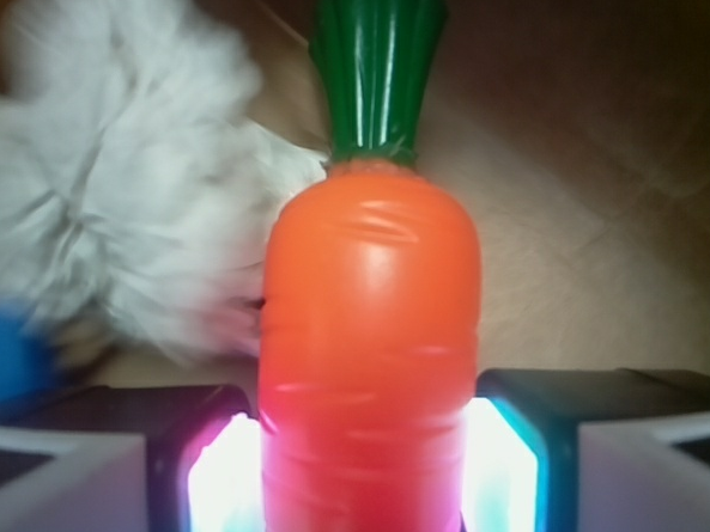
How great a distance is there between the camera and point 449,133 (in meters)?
0.097

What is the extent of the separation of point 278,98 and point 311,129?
0.041ft

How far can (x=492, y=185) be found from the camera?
0.309 feet

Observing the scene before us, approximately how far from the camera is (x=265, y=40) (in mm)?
102

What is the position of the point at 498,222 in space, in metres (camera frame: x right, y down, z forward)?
(0.034, -0.010, 0.093)

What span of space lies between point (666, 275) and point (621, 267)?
10 millimetres

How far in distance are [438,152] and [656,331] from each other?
0.063m

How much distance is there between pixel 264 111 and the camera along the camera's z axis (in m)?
0.099

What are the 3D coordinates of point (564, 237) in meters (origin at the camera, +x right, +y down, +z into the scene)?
(0.047, -0.007, 0.089)

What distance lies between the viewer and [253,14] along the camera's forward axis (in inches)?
4.03

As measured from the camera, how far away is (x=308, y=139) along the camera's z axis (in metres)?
0.097

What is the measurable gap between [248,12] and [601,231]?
0.104m

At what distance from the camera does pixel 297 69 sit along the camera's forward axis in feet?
0.328

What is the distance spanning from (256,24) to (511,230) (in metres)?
0.084

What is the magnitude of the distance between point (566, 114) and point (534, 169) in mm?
15

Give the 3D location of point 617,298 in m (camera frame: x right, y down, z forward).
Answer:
(0.058, 0.007, 0.085)

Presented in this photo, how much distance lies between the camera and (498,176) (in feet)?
0.309

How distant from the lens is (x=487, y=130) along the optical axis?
0.315 ft
